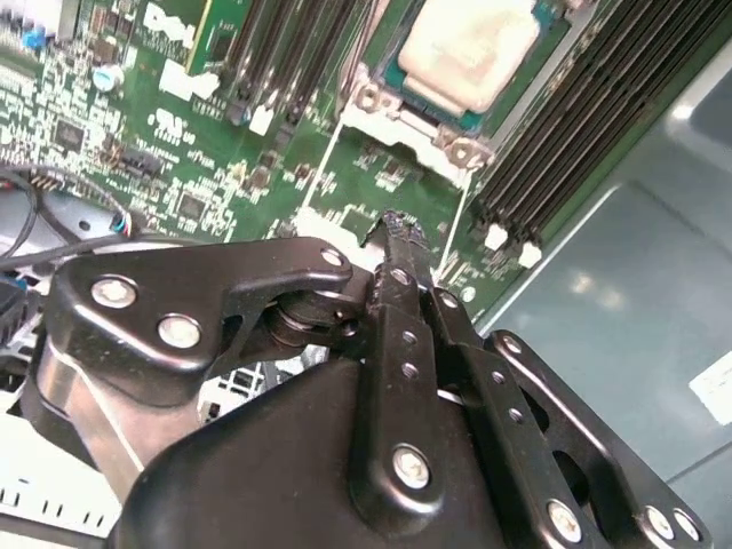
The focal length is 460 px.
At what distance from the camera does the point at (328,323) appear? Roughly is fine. 11 cm.
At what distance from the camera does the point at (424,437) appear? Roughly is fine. 7 cm.
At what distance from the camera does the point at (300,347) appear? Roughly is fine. 11 cm.
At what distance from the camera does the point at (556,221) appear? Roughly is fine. 22 cm.
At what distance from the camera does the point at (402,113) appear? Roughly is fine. 19 cm.
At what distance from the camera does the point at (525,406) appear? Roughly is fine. 9 cm.
